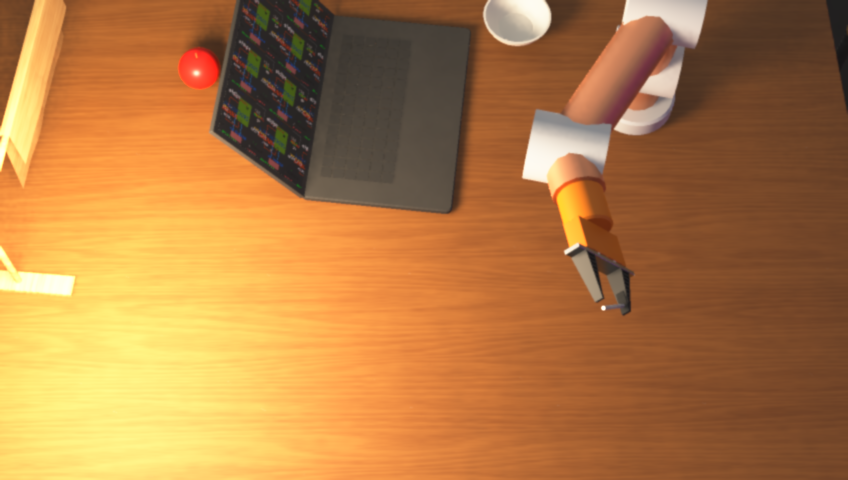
Operator: Would the bowl at (517,20) be more than 13 ft from the camera in this shot? (Y/N)
Robot: N
Operator: Estimate the camera's range to the laptop at (344,104).
Robot: 6.7 ft
Operator: please estimate depth for the surface at (336,118)
Robot: 6.7 ft
